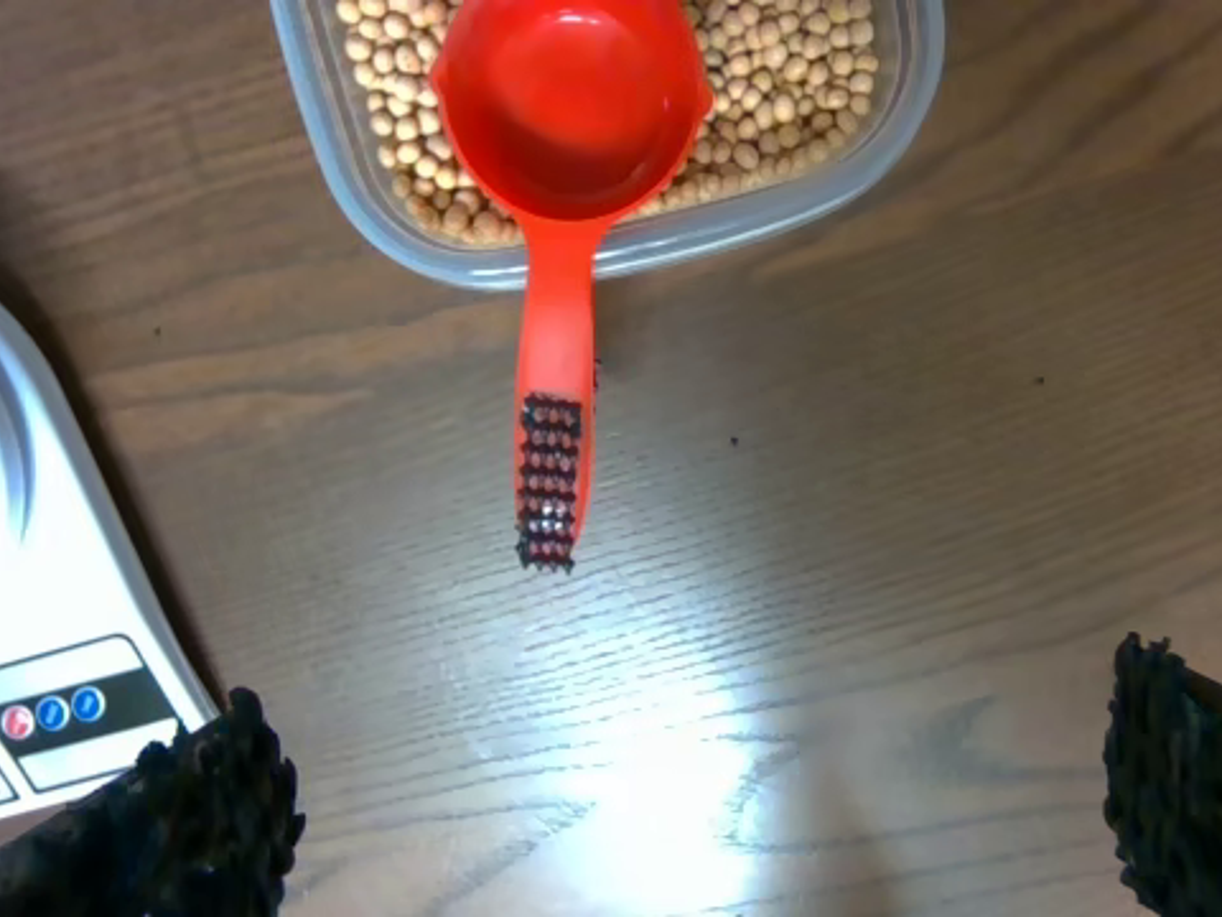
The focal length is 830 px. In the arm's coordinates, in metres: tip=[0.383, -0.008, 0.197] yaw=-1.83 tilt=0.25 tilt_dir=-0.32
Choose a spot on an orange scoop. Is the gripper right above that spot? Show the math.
Orange scoop: at (571, 90)
Spot straight below the gripper: (664, 446)
Offset right in the picture ≈ -0.025 m
Offset up in the picture ≈ 0.105 m
Picture right, in the arm's axes = (cos(yaw), sin(yaw)) = (cos(-1.83), sin(-1.83)) = (-0.256, -0.967)
Picture up, in the arm's axes = (-sin(yaw), cos(yaw)) = (0.967, -0.256)
Move = offset right × picture right + offset up × picture up = -0.025 × (-0.256, -0.967) + 0.105 × (0.967, -0.256) = (0.108, -0.003) m
New position = tip + move = (0.383, -0.008) + (0.108, -0.003) = (0.491, -0.011) m
Length of the move = √(0.108² + (-0.003)²) = 0.108 m
Lined up (within 0.02 m)? 0.108 ≥ 0.02, so no
